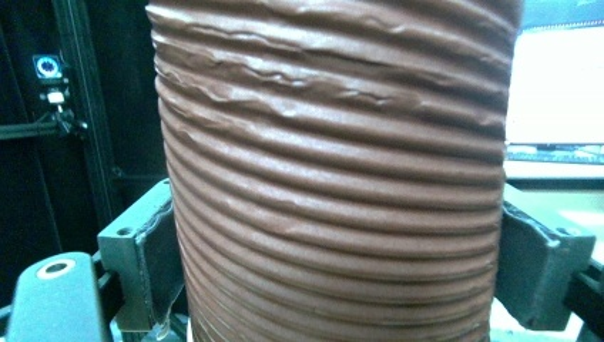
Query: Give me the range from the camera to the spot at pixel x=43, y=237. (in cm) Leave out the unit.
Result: 108.0
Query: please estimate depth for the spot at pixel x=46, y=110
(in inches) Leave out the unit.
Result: 41.7
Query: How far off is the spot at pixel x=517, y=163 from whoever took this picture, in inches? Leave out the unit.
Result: 56.0
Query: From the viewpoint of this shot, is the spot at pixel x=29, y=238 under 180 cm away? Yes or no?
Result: yes
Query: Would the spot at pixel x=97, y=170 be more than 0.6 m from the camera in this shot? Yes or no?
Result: yes
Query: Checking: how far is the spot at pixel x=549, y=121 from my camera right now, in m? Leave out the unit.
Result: 1.529
